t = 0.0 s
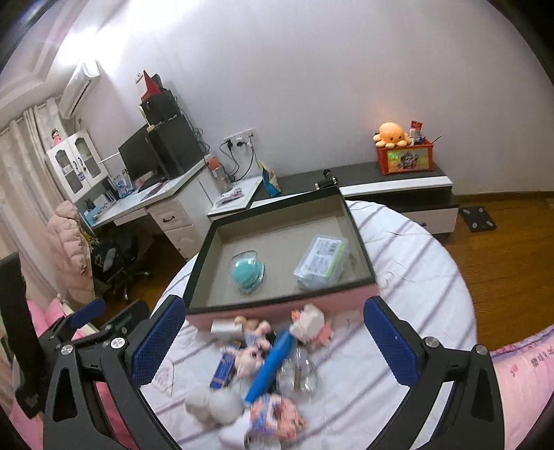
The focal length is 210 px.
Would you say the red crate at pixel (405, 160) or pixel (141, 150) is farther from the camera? Pixel (141, 150) is farther.
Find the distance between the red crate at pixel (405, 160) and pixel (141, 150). Somewhere around 1.813 m.
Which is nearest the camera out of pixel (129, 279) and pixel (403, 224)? Should be pixel (403, 224).
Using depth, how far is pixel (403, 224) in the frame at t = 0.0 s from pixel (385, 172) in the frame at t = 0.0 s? Roughly 0.868 m in a straight line.
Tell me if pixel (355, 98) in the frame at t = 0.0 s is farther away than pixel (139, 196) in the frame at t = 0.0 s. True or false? false
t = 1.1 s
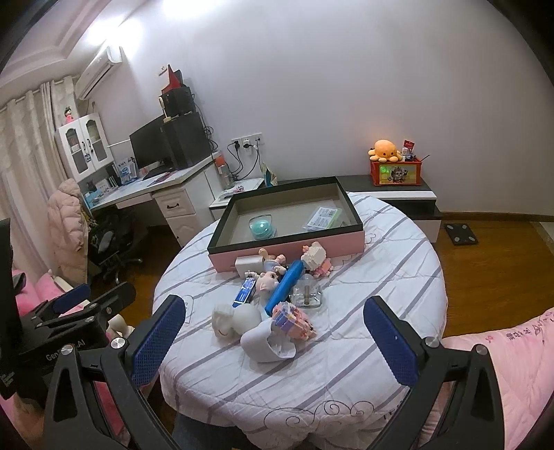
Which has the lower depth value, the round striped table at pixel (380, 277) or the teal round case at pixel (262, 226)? That would be the round striped table.
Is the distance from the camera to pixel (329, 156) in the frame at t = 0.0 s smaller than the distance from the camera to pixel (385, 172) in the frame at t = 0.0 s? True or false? false
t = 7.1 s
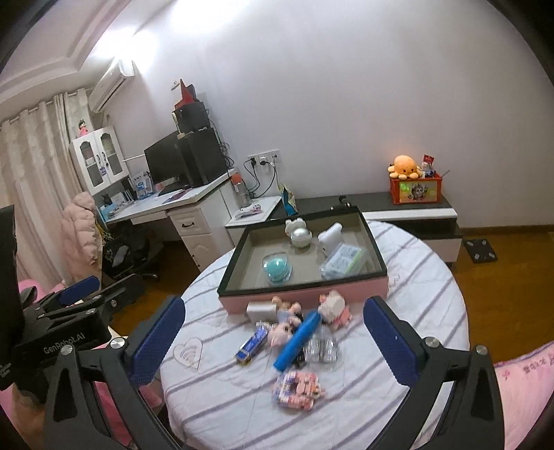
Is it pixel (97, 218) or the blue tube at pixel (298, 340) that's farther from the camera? Pixel (97, 218), it's more distant.
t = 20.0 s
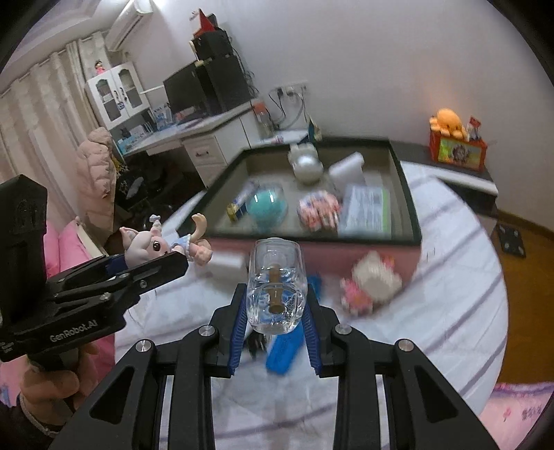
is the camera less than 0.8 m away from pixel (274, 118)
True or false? false
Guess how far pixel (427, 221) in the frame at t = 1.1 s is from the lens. Its depth is about 1.031 m.
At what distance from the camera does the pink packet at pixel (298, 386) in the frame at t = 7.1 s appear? 0.208 m from the camera.
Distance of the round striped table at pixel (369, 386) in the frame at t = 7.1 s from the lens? Estimated at 0.192 m.
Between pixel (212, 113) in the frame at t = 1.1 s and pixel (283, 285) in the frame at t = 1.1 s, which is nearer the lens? Pixel (283, 285) in the frame at t = 1.1 s is the nearer one.
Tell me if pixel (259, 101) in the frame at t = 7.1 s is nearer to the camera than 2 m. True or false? true
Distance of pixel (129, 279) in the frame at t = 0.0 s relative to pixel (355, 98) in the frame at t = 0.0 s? Around 2.391 m, point to point.
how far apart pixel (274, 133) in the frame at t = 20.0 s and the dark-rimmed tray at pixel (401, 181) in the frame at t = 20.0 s Roughly 1.325 m.
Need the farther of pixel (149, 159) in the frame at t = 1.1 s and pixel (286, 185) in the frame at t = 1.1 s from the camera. Pixel (149, 159) in the frame at t = 1.1 s is the farther one.
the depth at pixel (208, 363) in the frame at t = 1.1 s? About 0.244 m.
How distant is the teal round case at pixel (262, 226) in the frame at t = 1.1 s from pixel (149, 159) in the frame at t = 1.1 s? approx 1.666 m
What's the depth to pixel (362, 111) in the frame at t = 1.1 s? Approximately 1.115 m.
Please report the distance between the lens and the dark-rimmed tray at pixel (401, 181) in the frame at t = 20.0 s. 0.223 m or so.
